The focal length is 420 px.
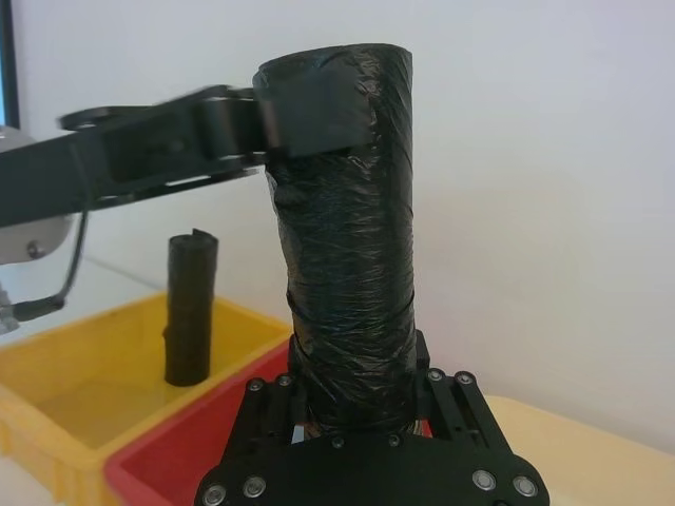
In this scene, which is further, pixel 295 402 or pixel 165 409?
pixel 165 409

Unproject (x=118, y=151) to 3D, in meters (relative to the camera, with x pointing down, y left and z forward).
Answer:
(-0.026, 0.056, 0.105)

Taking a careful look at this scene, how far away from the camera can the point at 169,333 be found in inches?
16.55

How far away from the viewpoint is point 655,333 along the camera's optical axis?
364 millimetres

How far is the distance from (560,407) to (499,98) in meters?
0.310

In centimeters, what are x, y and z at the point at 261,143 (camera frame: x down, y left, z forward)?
(-2.9, 2.1, 11.1)

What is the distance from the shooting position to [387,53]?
108mm

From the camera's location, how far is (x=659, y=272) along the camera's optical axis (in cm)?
35.1

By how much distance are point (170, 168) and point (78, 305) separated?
0.586 metres

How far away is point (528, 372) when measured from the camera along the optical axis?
424 mm

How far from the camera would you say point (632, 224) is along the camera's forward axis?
353mm

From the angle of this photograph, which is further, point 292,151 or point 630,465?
point 630,465

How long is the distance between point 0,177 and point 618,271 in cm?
42.8

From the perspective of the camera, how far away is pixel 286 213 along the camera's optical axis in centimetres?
12.8

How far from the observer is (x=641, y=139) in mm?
334

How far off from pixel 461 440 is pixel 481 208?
0.322 m

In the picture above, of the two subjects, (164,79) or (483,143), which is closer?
(483,143)

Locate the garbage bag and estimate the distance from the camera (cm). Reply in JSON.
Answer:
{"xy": [348, 265], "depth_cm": 12.6}
